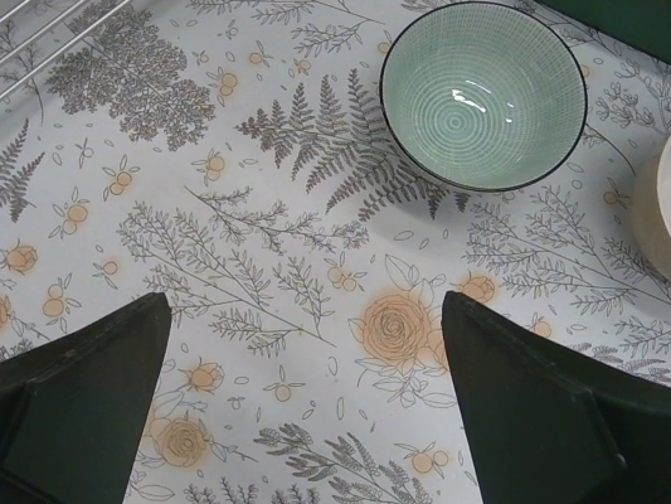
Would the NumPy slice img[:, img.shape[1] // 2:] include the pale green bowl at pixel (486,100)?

yes

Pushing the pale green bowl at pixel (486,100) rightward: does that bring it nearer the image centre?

no

